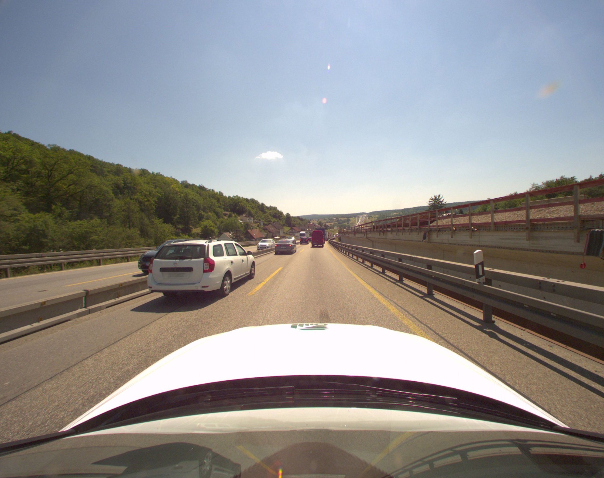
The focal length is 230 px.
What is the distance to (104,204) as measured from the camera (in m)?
57.5

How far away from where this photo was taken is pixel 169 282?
4.76 m

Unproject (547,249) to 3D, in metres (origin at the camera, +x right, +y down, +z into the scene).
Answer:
(9.37, 0.45, 8.77)

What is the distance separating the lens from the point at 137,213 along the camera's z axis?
228 ft

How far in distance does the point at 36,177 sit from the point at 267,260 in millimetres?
80320

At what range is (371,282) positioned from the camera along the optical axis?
7.75 meters

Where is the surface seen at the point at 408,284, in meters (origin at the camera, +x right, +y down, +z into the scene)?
(3.32, 1.50, 7.33)

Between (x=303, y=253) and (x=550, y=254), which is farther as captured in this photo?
(x=303, y=253)

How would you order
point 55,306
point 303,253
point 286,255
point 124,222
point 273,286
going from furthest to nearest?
point 124,222, point 303,253, point 286,255, point 273,286, point 55,306

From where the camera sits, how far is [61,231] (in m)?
43.5

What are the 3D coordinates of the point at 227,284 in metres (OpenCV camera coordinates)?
(-2.16, 1.27, 6.20)

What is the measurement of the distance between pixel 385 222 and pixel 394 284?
67.4ft

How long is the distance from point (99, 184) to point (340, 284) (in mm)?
71931

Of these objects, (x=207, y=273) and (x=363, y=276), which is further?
(x=363, y=276)

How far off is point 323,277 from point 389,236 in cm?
1992

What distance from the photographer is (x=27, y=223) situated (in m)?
38.7

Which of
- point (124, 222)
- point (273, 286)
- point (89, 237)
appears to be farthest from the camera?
point (124, 222)

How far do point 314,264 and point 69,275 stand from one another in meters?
11.1

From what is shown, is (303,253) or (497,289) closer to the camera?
(497,289)

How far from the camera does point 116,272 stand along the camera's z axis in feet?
35.1

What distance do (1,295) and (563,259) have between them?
60.7 feet

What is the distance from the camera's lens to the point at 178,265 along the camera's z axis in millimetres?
4779

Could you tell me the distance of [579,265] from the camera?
7.39m
